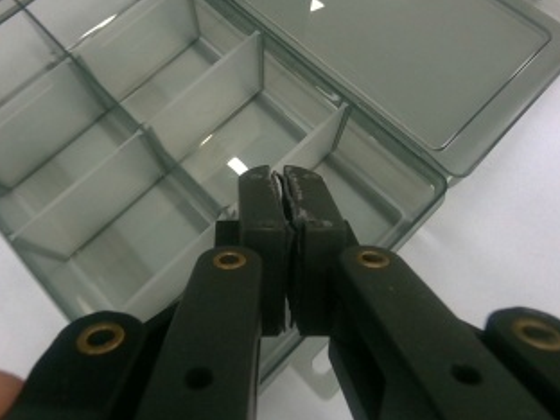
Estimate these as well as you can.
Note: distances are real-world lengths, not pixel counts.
Operator: Find the distance between pixel (155,248) and pixel (8,311). Use a full sentence.
Robot: The direct distance between pixel (155,248) and pixel (8,311) works out to 7.1 centimeters.
Operator: Pixel (280,277) or pixel (453,24), which one's closer? Use a full sentence.
Robot: Between pixel (453,24) and pixel (280,277), the lens is nearest to pixel (280,277).
Operator: I'd like the distance from the camera to the box near (139,139). Use a full sentence.
Robot: The range from the camera to the box near (139,139) is 14.8 centimeters.
